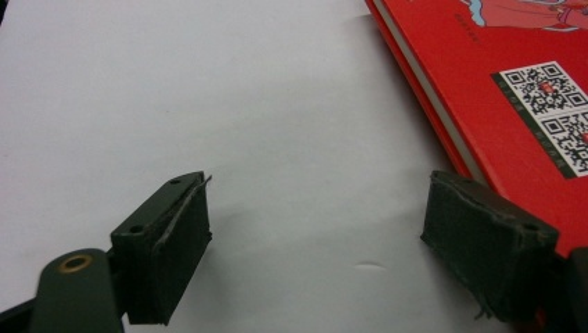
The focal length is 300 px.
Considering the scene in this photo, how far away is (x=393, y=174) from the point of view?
0.118 m

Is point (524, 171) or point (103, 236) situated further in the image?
point (103, 236)

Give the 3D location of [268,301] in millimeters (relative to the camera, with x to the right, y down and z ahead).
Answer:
(-8, 44, 98)

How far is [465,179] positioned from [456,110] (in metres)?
0.022

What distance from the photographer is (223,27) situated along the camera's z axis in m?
0.157

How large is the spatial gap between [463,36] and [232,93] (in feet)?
0.311

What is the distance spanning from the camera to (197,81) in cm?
14.1

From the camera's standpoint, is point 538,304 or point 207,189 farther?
point 207,189

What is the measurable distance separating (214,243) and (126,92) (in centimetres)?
8.5

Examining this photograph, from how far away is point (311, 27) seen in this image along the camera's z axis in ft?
0.510

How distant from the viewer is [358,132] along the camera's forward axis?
0.415 feet

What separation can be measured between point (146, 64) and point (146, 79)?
0.40 inches

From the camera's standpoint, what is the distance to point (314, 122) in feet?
0.423

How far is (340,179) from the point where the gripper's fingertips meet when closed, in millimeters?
9

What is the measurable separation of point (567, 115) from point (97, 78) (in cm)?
18.6

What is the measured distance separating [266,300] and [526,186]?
8.2cm

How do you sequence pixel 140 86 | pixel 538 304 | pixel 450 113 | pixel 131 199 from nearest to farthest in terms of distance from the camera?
pixel 538 304
pixel 450 113
pixel 131 199
pixel 140 86

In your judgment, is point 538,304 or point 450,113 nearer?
point 538,304

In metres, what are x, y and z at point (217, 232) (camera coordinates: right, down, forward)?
(-0.028, 0.024, 0.109)

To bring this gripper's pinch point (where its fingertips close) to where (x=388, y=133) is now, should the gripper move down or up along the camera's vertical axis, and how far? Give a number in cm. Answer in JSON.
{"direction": "up", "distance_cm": 2.1}

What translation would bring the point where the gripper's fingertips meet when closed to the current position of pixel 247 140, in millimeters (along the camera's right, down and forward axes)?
(-29, -18, 12)

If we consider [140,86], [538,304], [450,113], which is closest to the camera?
[538,304]

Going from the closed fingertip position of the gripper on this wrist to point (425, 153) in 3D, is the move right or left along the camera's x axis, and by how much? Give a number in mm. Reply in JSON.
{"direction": "right", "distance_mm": 43}

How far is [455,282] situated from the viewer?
99mm

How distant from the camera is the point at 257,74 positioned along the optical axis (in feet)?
0.466

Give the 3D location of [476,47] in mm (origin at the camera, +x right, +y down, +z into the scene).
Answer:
(63, -41, 103)

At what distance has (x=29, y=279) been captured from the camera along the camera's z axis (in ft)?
0.336
